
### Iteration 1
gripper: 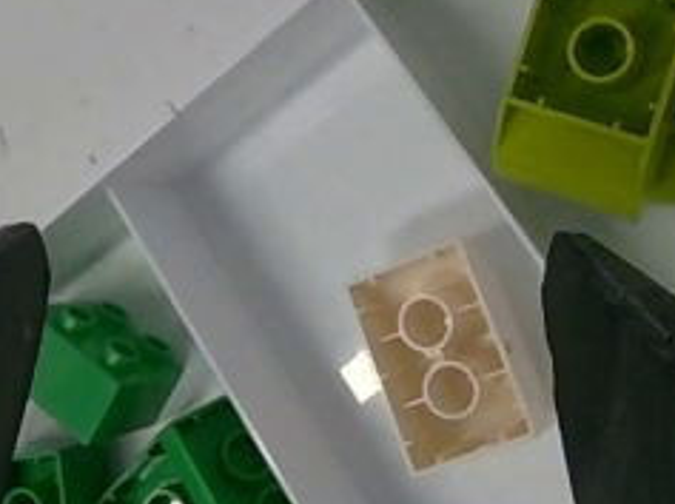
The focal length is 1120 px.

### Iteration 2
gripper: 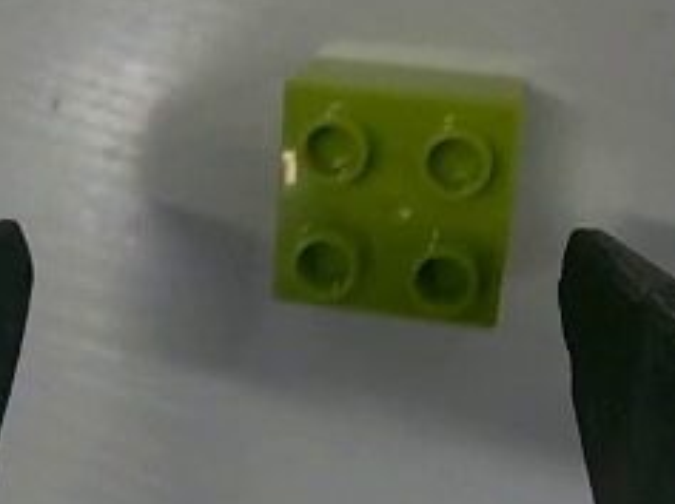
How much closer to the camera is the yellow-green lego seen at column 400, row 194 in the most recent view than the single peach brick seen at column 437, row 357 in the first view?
10.9 centimeters

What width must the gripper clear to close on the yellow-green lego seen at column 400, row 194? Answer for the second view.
About 3.1 centimeters

